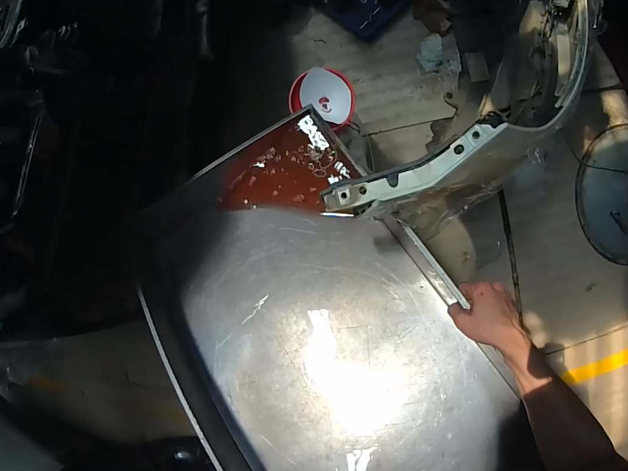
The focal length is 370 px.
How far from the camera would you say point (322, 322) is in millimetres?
615

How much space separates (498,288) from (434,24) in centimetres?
89.8

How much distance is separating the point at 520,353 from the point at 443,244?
719mm

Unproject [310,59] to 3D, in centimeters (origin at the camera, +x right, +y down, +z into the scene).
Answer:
(-2.4, -58.7, 112.1)

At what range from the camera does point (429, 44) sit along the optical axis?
39.16 inches

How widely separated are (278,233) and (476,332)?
1.363 feet

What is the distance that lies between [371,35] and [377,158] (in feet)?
1.349

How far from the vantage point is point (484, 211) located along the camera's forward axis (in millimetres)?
1008

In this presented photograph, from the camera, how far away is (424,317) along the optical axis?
571 mm

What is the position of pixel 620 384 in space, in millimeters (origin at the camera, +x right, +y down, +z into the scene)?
(1059, 597, 880)

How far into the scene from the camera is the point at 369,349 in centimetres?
58.3

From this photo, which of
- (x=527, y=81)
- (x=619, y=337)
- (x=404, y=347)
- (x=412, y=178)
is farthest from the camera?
(x=619, y=337)

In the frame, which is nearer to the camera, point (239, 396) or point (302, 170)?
point (239, 396)

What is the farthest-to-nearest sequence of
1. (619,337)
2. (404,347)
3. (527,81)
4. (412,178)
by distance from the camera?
(619,337) → (527,81) → (404,347) → (412,178)

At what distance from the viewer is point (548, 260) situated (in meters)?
0.954

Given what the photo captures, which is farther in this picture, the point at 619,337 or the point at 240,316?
the point at 619,337

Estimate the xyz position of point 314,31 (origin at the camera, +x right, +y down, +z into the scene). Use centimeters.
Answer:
(-1.3, -68.8, 110.3)

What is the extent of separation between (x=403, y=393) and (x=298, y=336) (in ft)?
0.658

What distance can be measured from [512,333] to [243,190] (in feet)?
1.813

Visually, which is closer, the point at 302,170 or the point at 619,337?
the point at 302,170

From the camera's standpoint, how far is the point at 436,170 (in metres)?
0.410

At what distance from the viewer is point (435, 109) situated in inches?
40.24

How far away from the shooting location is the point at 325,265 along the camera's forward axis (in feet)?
2.141
